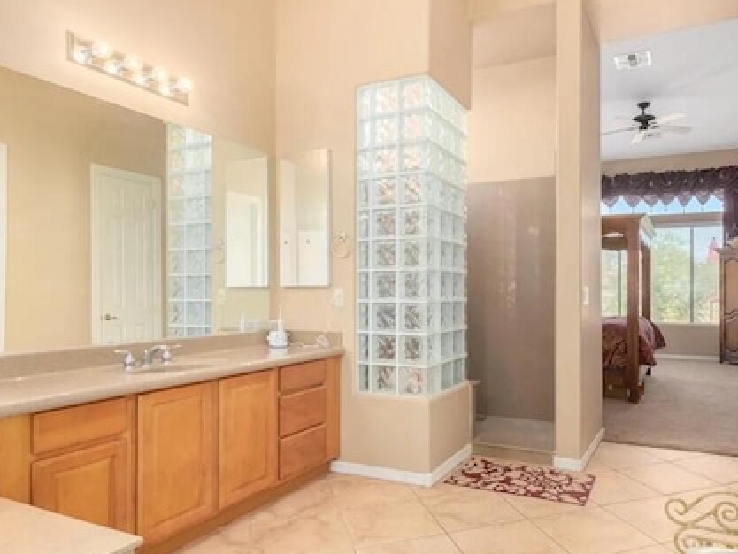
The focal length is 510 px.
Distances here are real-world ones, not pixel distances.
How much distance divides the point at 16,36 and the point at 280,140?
155cm

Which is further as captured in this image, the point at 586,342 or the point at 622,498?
the point at 586,342

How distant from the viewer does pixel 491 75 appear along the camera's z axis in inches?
182

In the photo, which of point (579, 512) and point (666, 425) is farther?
point (666, 425)

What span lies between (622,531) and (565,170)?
84.8 inches

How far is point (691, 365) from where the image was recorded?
729 cm

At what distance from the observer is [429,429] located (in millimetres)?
3062

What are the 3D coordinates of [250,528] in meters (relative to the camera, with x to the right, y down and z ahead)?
(-0.58, 1.27, 2.68)

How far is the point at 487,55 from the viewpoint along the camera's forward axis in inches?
172

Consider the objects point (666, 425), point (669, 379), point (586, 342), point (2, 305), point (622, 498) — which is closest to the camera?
point (2, 305)

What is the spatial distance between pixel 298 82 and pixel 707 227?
738 centimetres

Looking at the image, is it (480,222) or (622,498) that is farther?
(480,222)

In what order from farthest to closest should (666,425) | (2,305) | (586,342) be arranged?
(666,425) → (586,342) → (2,305)

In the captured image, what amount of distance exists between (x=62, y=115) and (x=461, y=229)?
230 cm

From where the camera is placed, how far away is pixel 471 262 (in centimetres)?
473

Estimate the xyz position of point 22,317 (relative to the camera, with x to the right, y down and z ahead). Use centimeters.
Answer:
(-141, 17, 238)

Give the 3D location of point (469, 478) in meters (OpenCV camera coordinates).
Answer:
(0.65, 1.28, 3.16)

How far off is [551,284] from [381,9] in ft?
8.29

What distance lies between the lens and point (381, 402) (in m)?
3.23

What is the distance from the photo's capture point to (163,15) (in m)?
3.02

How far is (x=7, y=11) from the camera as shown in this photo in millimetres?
2384

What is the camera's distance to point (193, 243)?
3.17 meters

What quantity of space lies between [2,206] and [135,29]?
1159 mm
